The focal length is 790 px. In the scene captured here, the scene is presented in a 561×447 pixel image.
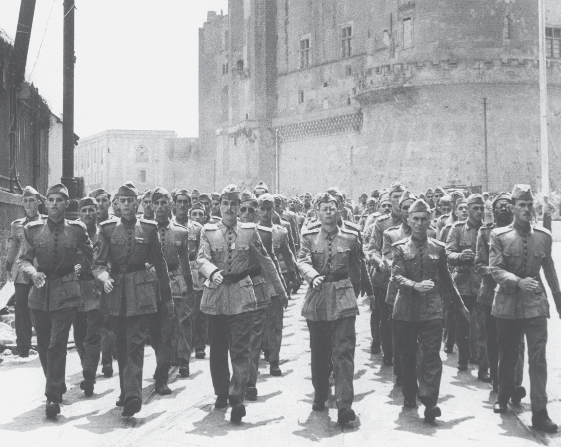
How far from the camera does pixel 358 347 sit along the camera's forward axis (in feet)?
34.8

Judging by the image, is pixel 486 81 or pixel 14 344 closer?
pixel 14 344

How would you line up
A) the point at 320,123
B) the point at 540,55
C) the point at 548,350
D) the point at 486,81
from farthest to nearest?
the point at 320,123 → the point at 486,81 → the point at 540,55 → the point at 548,350

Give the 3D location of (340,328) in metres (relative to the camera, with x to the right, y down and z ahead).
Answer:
(0.52, 0.92, 6.91)

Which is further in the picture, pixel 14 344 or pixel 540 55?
pixel 540 55

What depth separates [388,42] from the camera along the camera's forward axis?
4603cm

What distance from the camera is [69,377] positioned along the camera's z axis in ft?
28.6

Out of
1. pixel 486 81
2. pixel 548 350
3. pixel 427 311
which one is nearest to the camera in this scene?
pixel 427 311

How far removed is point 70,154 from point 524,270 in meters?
8.94

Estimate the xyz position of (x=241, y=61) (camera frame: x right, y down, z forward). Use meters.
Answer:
(-2.92, -12.20, 59.69)

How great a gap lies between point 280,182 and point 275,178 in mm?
484

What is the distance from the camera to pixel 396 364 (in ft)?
26.2

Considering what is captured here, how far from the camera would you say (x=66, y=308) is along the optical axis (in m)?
7.18

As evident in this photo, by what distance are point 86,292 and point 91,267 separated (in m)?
0.78

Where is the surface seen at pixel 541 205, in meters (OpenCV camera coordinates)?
(10.08, -0.70, 30.67)

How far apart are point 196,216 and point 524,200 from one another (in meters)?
5.19

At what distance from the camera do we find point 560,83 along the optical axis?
39969 millimetres

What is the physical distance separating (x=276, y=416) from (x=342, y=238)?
5.54 ft

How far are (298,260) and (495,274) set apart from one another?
68.8 inches

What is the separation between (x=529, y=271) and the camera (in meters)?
6.94

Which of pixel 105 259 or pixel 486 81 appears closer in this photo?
pixel 105 259

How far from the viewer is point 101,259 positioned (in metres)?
7.16

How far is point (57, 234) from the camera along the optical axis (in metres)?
7.30
